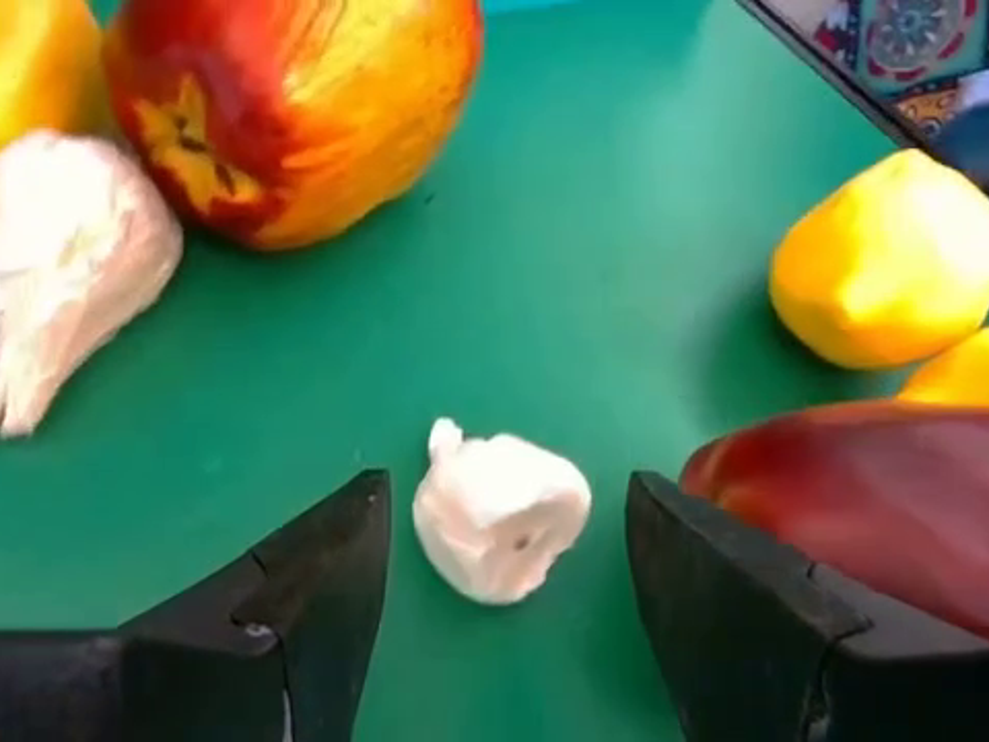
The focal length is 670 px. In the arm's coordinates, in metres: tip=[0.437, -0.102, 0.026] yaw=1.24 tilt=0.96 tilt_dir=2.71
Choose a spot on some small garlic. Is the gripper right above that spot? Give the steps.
Small garlic: at (497, 514)
Spot straight below the gripper: (501, 520)
Gap right in the picture ≈ 0.000 m
Gap up in the picture ≈ 0.001 m
Picture right, in the arm's axes = (cos(yaw), sin(yaw)) = (cos(1.24), sin(1.24)) = (0.325, 0.946)
Picture up, in the arm's axes = (-sin(yaw), cos(yaw)) = (-0.946, 0.325)
Move = gap right · picture right + gap up · picture up = 0.000 · (0.325, 0.946) + 0.001 · (-0.946, 0.325) = (-0.001, 0.000) m
Target = tip + move = (0.437, -0.102) + (-0.001, 0.000) = (0.436, -0.102) m
Length of the move = √((-0.001)² + 0.000²) = 0.001 m
Lined up (within 0.02 m)? 0.001 < 0.02, so yes
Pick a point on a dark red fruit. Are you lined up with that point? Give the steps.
Dark red fruit: at (922, 506)
Spot straight below the gripper: (501, 520)
Gap right in the picture ≈ 0.057 m
Gap up in the picture ≈ -0.007 m, ignoring height (the point only appears above the landing spot because of the viewpoint)
Picture right, in the arm's axes = (cos(yaw), sin(yaw)) = (cos(1.24), sin(1.24)) = (0.325, 0.946)
Picture up, in the arm's axes = (-sin(yaw), cos(yaw)) = (-0.946, 0.325)
Move = gap right · picture right + gap up · picture up = 0.057 · (0.325, 0.946) + (-0.007) · (-0.946, 0.325) = (0.025, 0.052) m
Target = tip + move = (0.437, -0.102) + (0.025, 0.052) = (0.462, -0.050) m
Length of the move = √(0.025² + 0.052²) = 0.058 m
Lined up (within 0.02 m)? 0.058 ≥ 0.02, so no
